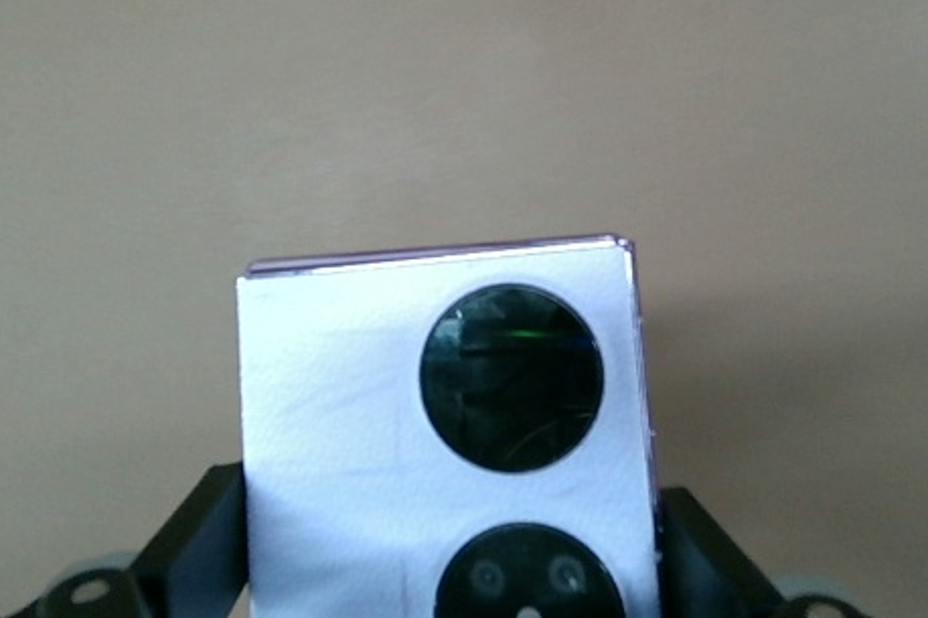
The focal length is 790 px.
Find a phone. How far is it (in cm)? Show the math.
Pixel: (448, 438)
Edge pixels: (248, 493), (652, 464)
Size in the image = √((652 − 248)² + (493 − 464)²) = 405 px
True size ≈ 7.5 cm
Depth = focal length × true size / size in the image = 790 × 7.5 / 405 = 14.6 cm
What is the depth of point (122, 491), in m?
0.334
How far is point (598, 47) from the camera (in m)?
0.337
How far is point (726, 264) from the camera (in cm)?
32.9
